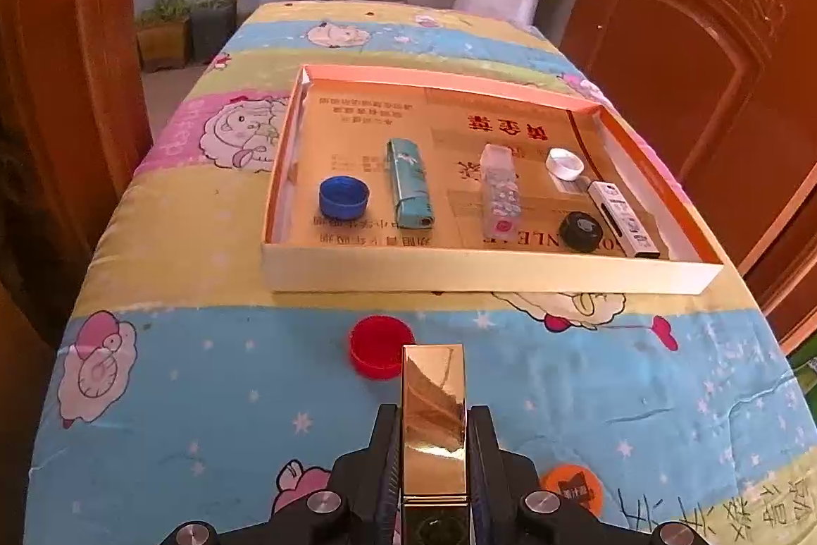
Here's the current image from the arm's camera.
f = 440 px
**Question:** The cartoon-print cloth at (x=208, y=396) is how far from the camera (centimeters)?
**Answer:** approximately 17.2 centimeters

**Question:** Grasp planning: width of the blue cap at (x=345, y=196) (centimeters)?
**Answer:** approximately 2.9 centimeters

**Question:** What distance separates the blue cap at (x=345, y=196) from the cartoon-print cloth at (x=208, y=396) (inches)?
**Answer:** approximately 5.5 inches

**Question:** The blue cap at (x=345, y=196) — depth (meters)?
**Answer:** approximately 0.251 meters

